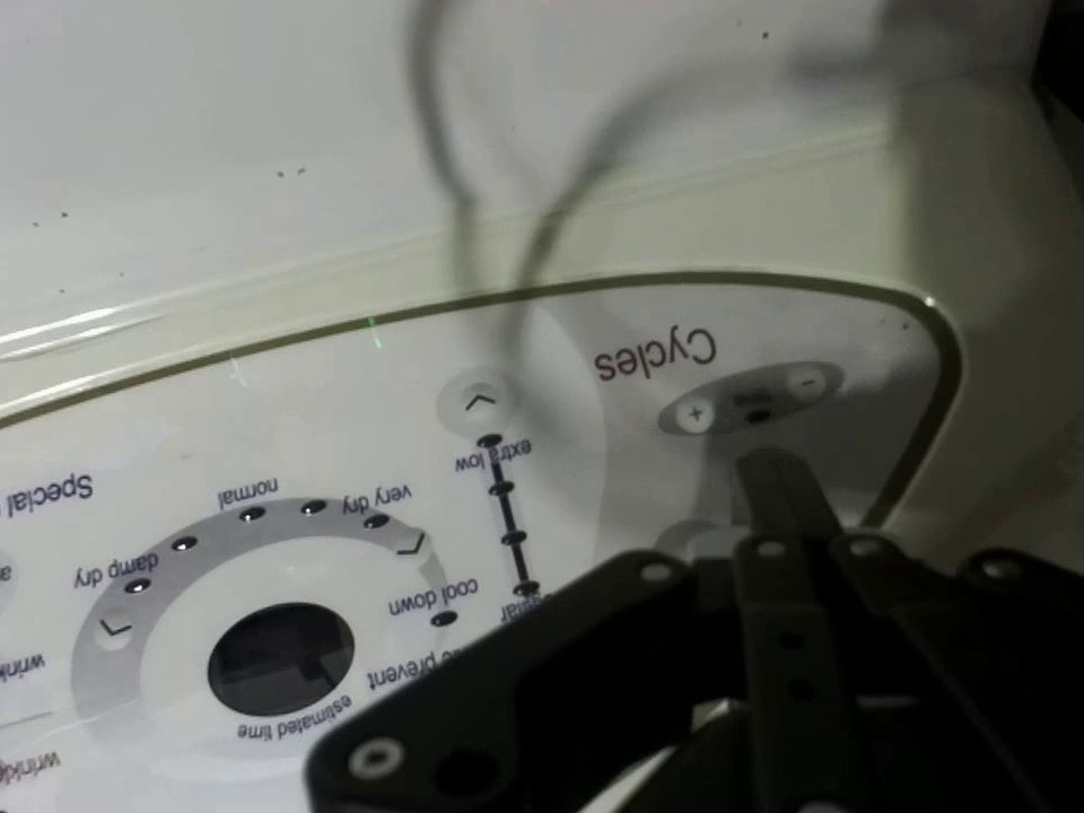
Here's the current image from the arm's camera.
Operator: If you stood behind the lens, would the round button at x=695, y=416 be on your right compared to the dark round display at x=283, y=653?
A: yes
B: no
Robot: A
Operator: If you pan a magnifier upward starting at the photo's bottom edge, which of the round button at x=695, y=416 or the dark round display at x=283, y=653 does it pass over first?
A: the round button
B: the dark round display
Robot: B
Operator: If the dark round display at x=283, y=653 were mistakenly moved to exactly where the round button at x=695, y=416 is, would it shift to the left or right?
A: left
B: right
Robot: B
